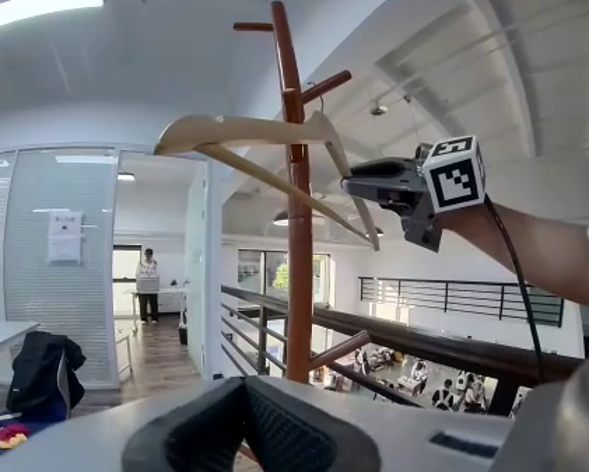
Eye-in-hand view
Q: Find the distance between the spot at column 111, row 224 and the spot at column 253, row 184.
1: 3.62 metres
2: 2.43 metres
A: 1
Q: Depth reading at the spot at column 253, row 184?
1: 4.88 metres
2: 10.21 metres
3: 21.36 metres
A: 1
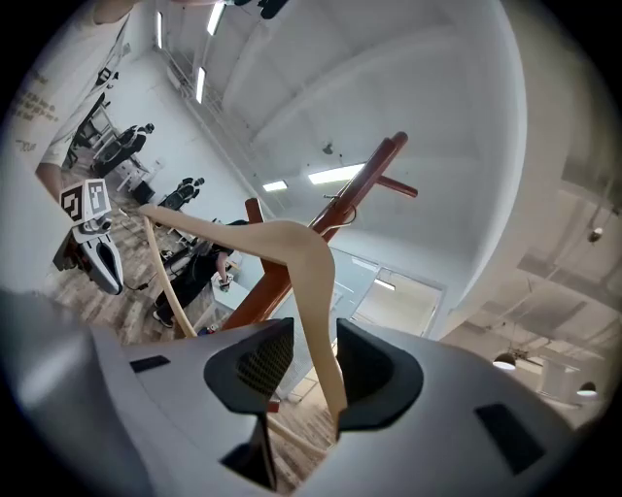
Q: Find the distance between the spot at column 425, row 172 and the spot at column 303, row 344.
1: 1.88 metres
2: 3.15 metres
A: 2
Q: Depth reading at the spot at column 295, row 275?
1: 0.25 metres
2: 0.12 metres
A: 2
